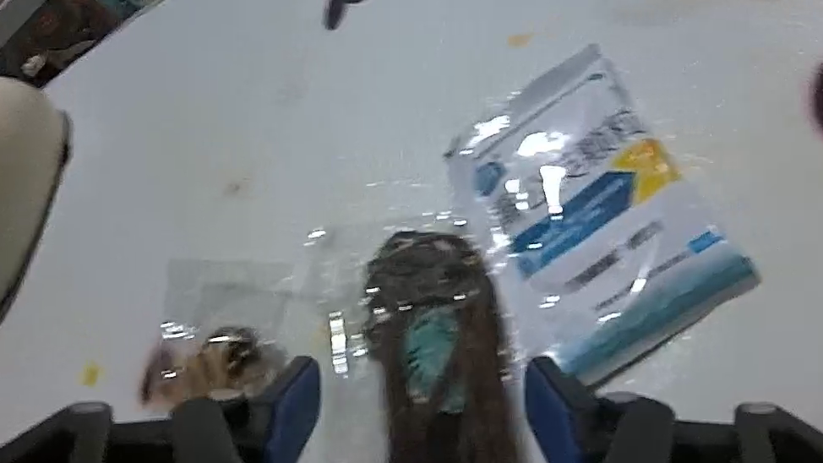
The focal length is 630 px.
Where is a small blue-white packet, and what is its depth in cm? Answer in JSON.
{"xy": [602, 247], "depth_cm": 17.9}
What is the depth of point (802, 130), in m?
0.169
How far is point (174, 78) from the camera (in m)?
0.359
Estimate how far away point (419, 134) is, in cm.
24.3
